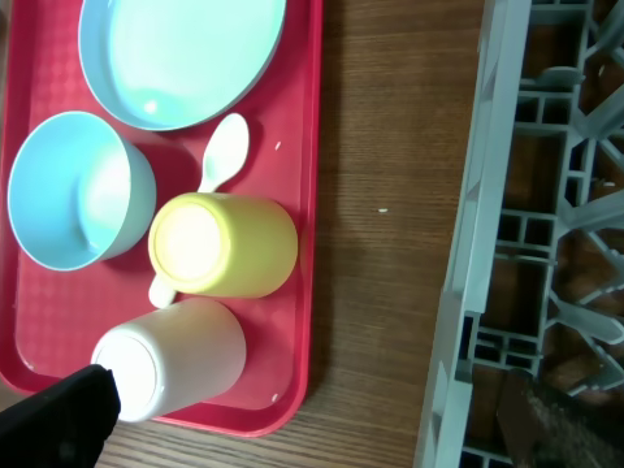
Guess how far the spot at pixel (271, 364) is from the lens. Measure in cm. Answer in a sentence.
In this image, the depth of the spot at pixel (271, 364) is roughly 30.2 cm.
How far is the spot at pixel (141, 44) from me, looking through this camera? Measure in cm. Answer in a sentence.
In camera coordinates, the spot at pixel (141, 44) has a depth of 34.7 cm.
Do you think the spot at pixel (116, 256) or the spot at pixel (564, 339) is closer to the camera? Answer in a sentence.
Of the spot at pixel (116, 256) and the spot at pixel (564, 339), the lower depth value goes to the spot at pixel (564, 339).
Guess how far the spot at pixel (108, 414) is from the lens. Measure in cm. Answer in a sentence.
In camera coordinates, the spot at pixel (108, 414) has a depth of 9.2 cm.
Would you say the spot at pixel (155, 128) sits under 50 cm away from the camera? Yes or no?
Yes
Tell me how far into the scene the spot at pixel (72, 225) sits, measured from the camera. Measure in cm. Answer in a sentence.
The spot at pixel (72, 225) sits 34.7 cm from the camera.
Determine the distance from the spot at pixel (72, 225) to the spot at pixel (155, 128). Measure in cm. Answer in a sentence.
Measured in 3D, the distance from the spot at pixel (72, 225) to the spot at pixel (155, 128) is 11.3 cm.
